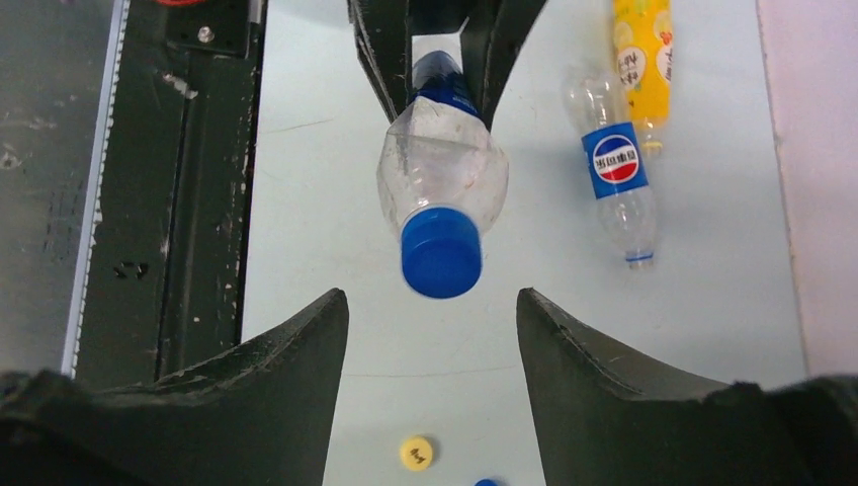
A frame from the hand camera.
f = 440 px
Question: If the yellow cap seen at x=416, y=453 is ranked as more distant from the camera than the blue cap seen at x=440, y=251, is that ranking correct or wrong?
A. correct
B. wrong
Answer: A

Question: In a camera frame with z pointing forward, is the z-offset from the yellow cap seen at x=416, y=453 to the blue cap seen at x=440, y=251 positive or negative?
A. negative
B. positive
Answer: A

